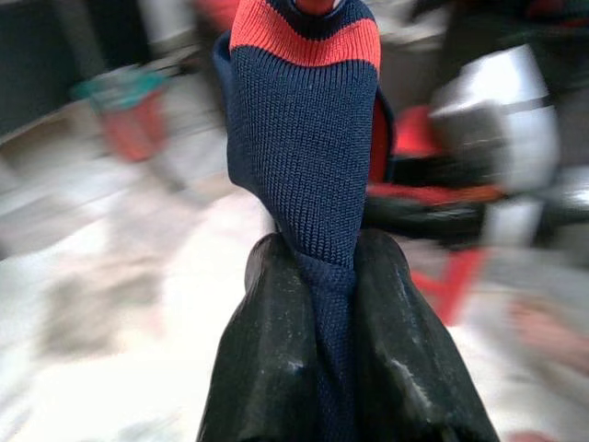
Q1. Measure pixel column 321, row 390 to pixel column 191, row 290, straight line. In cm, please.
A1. 92 centimeters

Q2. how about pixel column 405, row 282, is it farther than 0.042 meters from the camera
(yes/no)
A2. Yes.

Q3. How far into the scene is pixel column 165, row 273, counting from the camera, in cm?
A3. Roughly 97 centimeters.

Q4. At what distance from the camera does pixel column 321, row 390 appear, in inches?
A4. About 3 inches.

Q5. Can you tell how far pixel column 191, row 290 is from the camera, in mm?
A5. Estimated at 938 millimeters.

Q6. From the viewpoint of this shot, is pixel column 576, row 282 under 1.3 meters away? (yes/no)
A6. Yes.

